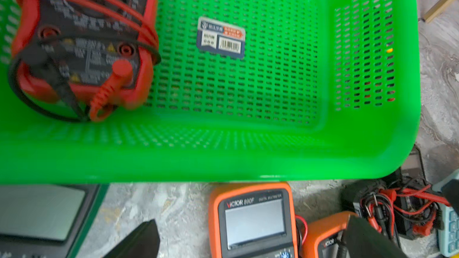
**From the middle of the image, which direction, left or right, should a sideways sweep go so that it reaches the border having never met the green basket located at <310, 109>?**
left

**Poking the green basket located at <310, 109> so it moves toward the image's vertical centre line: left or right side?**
right

